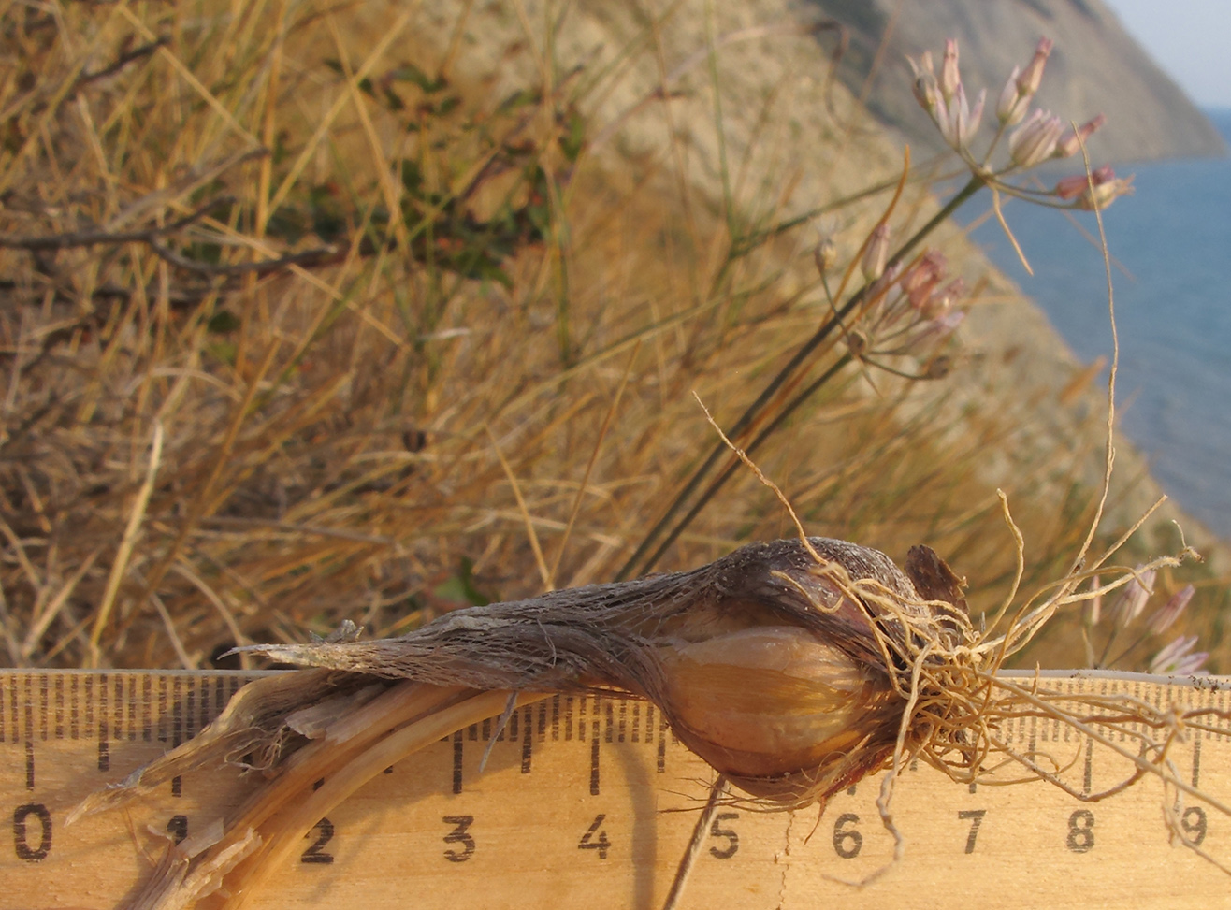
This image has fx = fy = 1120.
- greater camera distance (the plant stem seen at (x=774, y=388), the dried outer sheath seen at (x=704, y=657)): The plant stem
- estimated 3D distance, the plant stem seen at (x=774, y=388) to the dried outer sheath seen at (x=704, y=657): 3.4 cm
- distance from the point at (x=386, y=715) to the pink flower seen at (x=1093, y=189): 8.0 cm
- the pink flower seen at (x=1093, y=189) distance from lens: 10.6 cm
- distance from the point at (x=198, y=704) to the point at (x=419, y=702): 2.0 cm
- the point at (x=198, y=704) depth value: 9.7 cm
